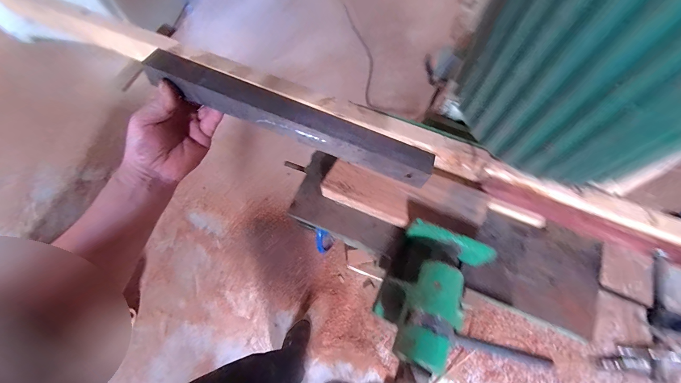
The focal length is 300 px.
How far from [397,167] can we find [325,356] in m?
1.12

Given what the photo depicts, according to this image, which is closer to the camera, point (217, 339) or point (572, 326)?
point (572, 326)

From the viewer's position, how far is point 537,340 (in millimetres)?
1205

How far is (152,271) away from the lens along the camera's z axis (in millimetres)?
1301

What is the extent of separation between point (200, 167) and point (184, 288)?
0.56 m

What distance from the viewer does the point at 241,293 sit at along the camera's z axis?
129.2 cm

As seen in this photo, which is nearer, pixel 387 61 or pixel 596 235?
pixel 596 235

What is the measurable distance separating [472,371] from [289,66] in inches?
71.73

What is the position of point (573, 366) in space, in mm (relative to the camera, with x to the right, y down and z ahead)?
(905, 679, 1152)

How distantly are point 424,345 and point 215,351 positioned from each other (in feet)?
3.69

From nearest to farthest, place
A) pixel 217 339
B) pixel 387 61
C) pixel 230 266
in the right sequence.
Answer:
pixel 217 339 → pixel 230 266 → pixel 387 61

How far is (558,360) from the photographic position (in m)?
1.17

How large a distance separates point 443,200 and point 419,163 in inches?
7.05

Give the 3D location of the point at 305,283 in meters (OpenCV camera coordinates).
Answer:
(-0.153, 0.407, 1.314)

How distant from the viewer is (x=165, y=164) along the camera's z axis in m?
0.35

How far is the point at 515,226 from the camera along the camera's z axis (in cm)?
52.3

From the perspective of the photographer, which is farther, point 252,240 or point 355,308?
point 252,240

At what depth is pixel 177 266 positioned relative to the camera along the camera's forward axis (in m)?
1.32

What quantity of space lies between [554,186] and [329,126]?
393 mm

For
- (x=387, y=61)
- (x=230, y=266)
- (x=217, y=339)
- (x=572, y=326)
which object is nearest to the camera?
(x=572, y=326)

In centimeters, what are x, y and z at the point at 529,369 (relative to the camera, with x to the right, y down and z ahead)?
(74.1, 69.7, 116.1)

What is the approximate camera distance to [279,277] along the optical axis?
1325 mm

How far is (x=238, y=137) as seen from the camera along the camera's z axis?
4.772 feet
